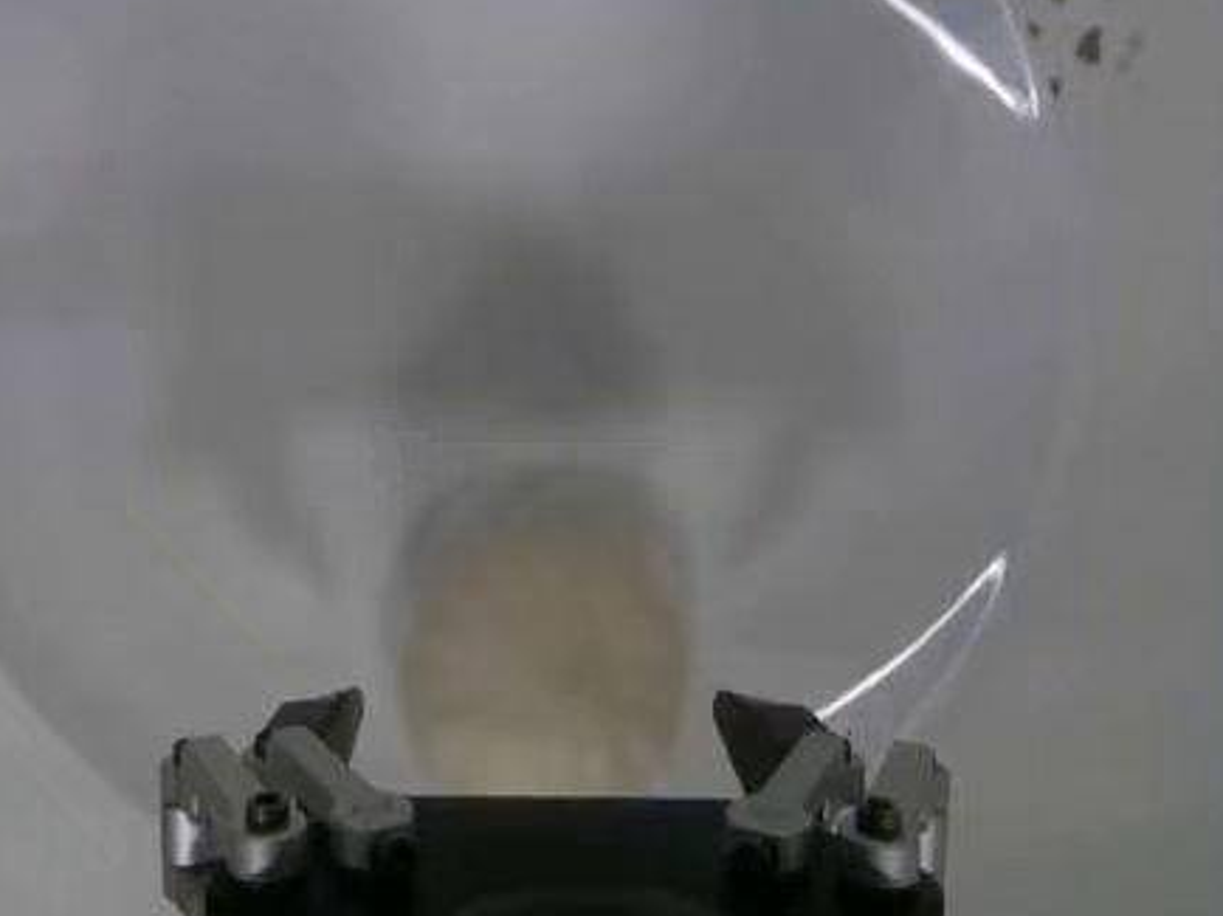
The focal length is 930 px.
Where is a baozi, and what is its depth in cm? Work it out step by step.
Pixel: (539, 658)
Edge pixels: (398, 656), (686, 656)
Apparent size = 686 − 398 = 288 px
Actual size ≈ 8.5 cm
Distance = focal length × actual size ÷ apparent size = 930 × 8.5 ÷ 288 = 27.4 cm
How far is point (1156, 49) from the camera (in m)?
0.27
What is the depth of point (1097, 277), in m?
0.28
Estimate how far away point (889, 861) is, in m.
0.14
